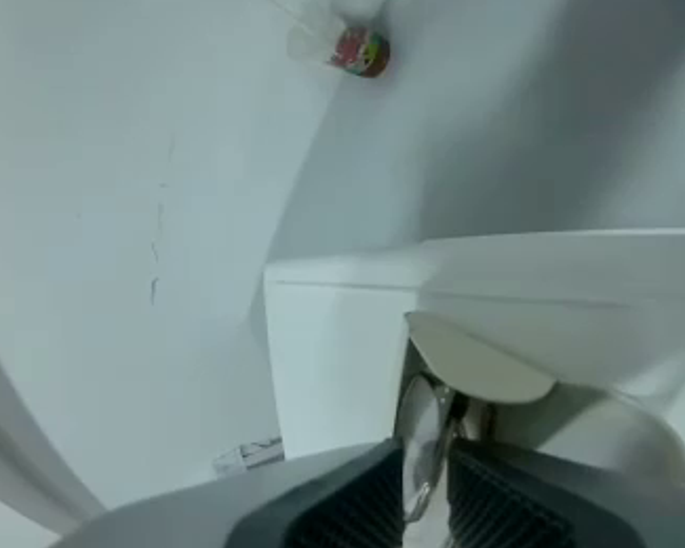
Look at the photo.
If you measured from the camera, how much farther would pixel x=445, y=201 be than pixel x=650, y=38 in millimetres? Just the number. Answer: 197
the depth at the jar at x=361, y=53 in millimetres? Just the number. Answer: 379
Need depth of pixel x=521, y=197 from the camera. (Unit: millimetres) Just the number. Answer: 283
